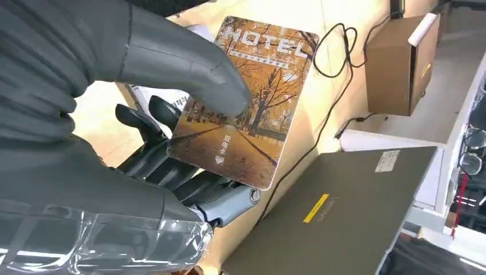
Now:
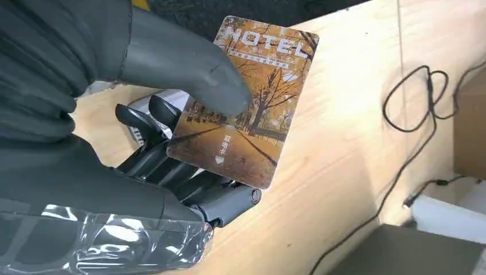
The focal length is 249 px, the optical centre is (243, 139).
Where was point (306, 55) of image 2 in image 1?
moved
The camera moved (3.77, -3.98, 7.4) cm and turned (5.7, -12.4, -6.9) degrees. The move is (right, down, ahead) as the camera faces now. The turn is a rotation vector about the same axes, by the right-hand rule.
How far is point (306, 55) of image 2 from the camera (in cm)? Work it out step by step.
In image 1: it moved, so can't triangulate
Depth by eye: about 12.9 cm
